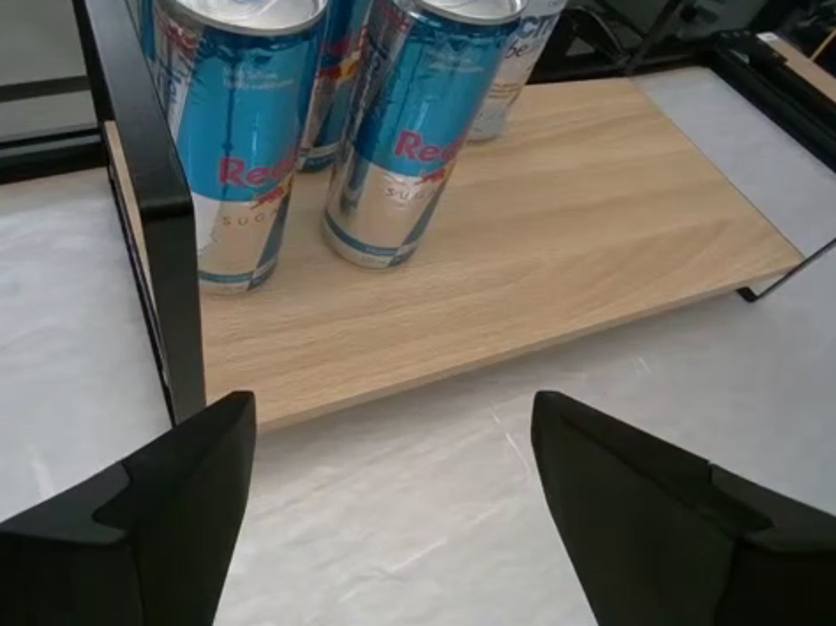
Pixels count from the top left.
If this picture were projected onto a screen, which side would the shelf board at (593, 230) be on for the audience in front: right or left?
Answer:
right
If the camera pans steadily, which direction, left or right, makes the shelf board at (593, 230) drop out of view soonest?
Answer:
left
